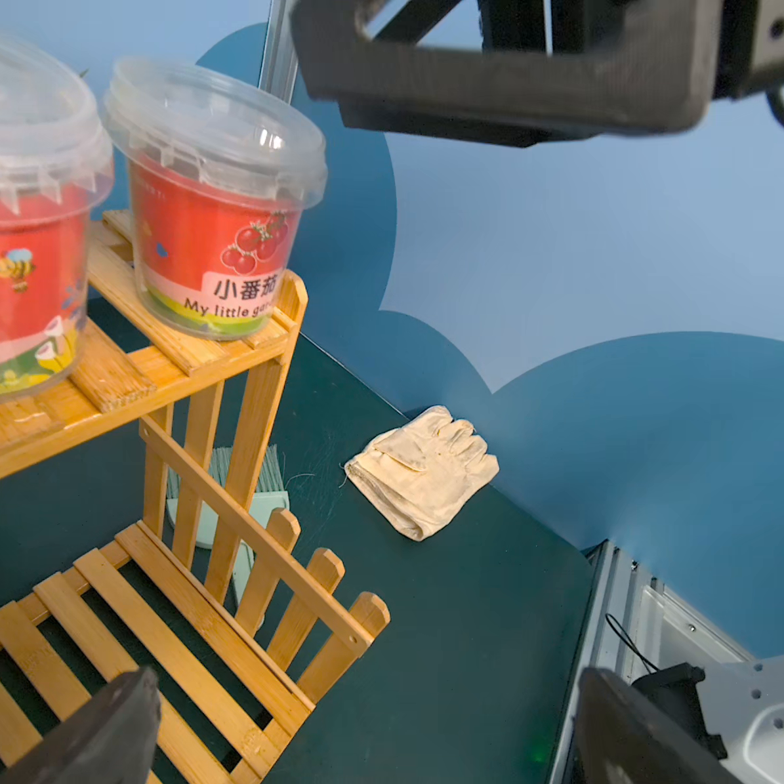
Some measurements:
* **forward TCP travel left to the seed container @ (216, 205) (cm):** 8.7
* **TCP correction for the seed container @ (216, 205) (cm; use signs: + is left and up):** 4.6, 8.4
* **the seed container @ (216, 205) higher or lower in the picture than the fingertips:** higher
